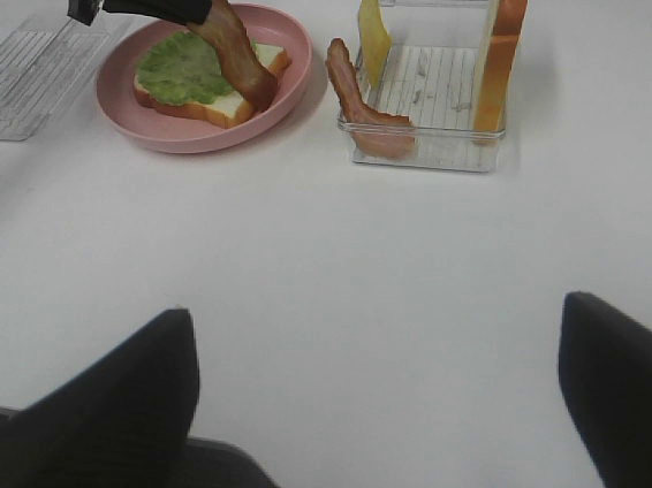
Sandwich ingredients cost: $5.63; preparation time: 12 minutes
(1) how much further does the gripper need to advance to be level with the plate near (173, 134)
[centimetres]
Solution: 40.8cm
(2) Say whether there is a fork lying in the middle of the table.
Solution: No, there isn't.
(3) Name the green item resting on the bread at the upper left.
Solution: It is a piece of lettuce.
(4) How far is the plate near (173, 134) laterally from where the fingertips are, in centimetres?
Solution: 16.8cm left
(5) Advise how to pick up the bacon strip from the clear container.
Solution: Grip it gently near its middle.
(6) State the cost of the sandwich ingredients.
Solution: $5.63
